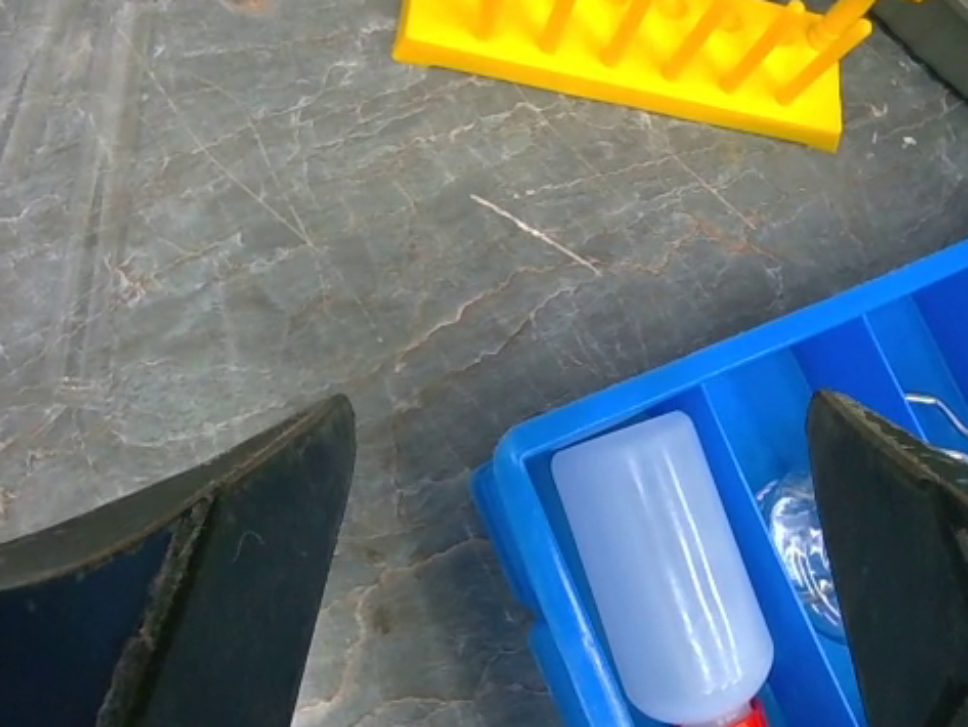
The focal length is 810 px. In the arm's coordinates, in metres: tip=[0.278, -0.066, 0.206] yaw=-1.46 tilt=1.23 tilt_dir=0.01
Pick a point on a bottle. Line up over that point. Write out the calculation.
Bottle: at (680, 611)
Spot straight below the gripper: (484, 488)
Error right in the picture ≈ 0.075 m
Error up in the picture ≈ -0.039 m
Picture right, in the arm's axes = (cos(yaw), sin(yaw)) = (cos(-1.46), sin(-1.46)) = (0.111, -0.994)
Picture up, in the arm's axes = (-sin(yaw), cos(yaw)) = (0.994, 0.111)
Move = error right × picture right + error up × picture up = 0.075 × (0.111, -0.994) + (-0.039) × (0.994, 0.111) = (-0.030, -0.079) m
Target = tip + move = (0.278, -0.066) + (-0.030, -0.079) = (0.248, -0.145) m
Distance to move = √((-0.030)² + (-0.079)²) = 0.085 m
Lined up already (within 0.02 m)? 0.085 ≥ 0.02, so no
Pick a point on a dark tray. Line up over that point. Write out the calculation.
Dark tray: at (952, 33)
Spot straight below the gripper: (484, 488)
Error right in the picture ≈ 0.245 m
Error up in the picture ≈ 0.248 m
Picture right, in the arm's axes = (cos(yaw), sin(yaw)) = (cos(-1.46), sin(-1.46)) = (0.111, -0.994)
Picture up, in the arm's axes = (-sin(yaw), cos(yaw)) = (0.994, 0.111)
Move = error right × picture right + error up × picture up = 0.245 × (0.111, -0.994) + 0.248 × (0.994, 0.111) = (0.274, -0.216) m
Target = tip + move = (0.278, -0.066) + (0.274, -0.216) = (0.552, -0.282) m
Distance to move = √(0.274² + (-0.216)²) = 0.349 m
Lined up already (within 0.02 m)? 0.349 ≥ 0.02, so no
